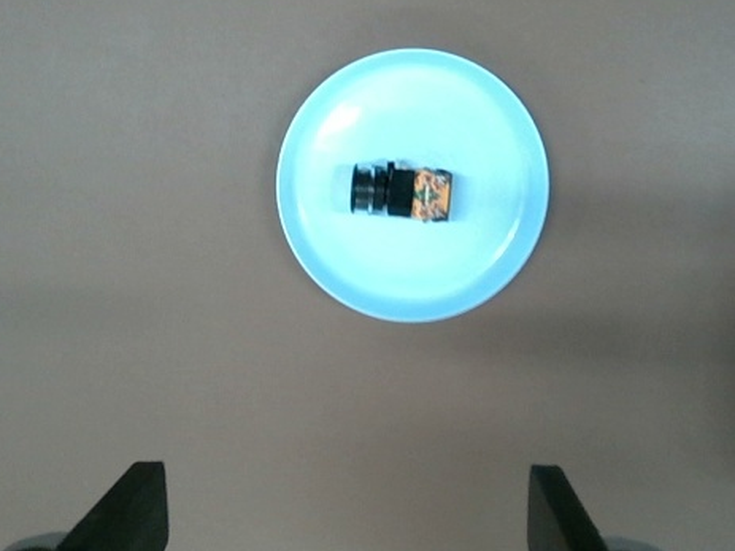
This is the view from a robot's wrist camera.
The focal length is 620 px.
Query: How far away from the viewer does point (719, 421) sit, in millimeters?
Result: 458 mm or so.
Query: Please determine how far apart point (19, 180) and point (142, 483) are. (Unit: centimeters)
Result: About 39.2 cm.
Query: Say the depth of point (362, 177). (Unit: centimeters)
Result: Roughly 40.8 cm.
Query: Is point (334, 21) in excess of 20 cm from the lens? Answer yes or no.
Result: Yes.
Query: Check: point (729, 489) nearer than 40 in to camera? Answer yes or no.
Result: Yes.
